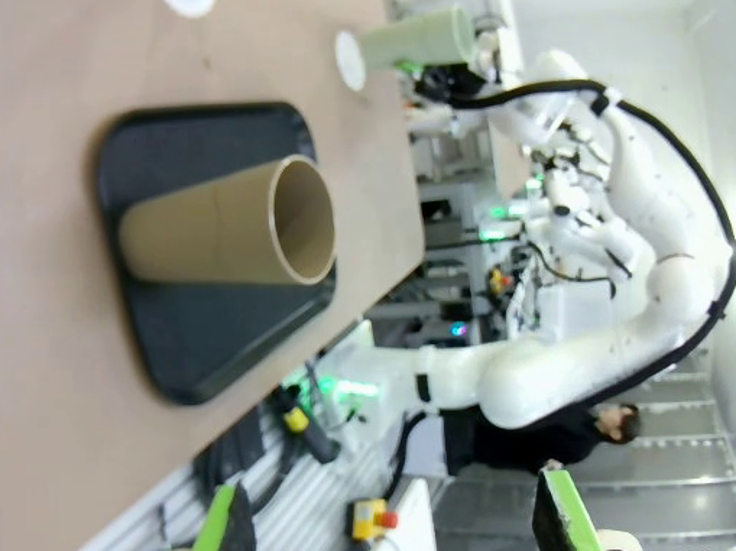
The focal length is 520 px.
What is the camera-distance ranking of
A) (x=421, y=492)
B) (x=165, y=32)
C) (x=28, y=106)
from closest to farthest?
(x=28, y=106) < (x=165, y=32) < (x=421, y=492)

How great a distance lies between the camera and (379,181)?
872 mm

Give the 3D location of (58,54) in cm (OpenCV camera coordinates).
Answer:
(-23.3, -17.4, 33.0)

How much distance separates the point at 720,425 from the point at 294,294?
16.077ft

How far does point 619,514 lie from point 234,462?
366.4cm

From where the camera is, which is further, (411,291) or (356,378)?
(411,291)

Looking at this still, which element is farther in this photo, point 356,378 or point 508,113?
point 356,378

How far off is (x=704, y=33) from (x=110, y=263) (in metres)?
5.593

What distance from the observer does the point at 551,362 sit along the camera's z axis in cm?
81.3

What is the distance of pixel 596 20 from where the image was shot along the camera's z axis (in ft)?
14.518

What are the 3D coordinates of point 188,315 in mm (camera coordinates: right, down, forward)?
(-162, 35, 457)

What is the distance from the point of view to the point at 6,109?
0.293 m

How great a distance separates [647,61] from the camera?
4410mm

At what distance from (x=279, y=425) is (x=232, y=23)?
1.982 ft

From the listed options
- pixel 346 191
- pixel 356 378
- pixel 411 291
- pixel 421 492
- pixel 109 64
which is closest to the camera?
pixel 109 64

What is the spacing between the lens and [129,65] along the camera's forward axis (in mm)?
399

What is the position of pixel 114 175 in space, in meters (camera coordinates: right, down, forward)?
(-0.201, -0.082, 0.385)

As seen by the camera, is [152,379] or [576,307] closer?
[152,379]

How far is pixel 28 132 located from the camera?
311mm

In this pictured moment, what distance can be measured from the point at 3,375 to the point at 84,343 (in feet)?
0.243

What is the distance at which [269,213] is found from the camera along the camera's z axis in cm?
31.1

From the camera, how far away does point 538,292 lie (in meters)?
2.589

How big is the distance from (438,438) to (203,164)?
87.04 inches
